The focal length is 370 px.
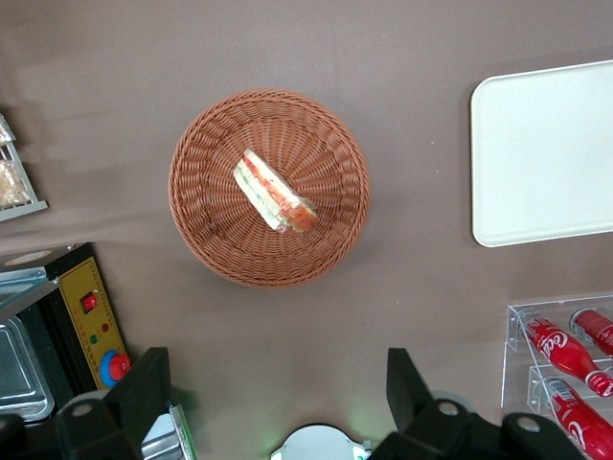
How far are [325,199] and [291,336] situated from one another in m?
0.259

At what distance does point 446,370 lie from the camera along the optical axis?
691 millimetres

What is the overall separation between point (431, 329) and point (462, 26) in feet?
1.604

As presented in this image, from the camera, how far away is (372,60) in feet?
1.780

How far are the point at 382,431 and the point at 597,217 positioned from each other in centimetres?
54.6

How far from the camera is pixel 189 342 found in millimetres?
672

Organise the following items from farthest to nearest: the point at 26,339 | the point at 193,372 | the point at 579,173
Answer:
the point at 193,372
the point at 579,173
the point at 26,339

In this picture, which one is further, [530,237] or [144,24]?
[530,237]

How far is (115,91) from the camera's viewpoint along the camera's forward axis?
0.552 m

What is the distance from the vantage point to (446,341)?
675mm

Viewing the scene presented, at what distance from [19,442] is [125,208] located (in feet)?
1.835

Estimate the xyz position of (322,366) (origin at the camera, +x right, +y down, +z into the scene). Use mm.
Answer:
(24, 244, 687)

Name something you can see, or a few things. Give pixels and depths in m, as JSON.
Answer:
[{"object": "round reddish-brown basket", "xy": [212, 224], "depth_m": 0.595}, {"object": "sandwich", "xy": [273, 192], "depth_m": 0.494}, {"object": "cream tray", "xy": [546, 152], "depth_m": 0.579}]

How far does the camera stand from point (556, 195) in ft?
1.959

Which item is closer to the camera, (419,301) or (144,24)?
(144,24)

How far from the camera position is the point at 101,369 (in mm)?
589

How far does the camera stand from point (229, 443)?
0.736m

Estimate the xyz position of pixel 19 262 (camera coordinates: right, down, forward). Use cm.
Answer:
(-43.7, 4.1, 55.7)
